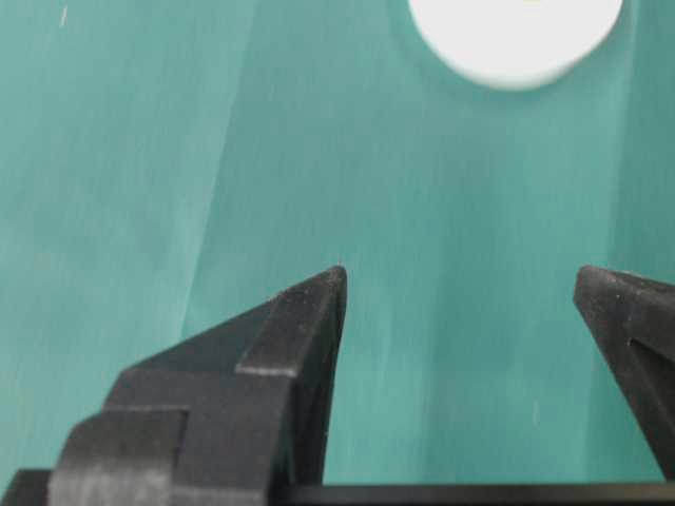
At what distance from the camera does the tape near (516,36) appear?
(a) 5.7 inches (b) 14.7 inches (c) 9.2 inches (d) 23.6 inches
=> c
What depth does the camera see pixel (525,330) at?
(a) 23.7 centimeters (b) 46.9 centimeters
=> a
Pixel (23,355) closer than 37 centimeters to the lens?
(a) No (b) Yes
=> b
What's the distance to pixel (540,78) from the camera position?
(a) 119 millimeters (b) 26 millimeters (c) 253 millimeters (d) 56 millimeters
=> c
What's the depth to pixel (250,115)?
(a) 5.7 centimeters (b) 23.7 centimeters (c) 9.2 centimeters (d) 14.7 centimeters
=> b
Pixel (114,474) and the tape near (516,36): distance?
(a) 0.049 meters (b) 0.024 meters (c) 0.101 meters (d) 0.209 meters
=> d
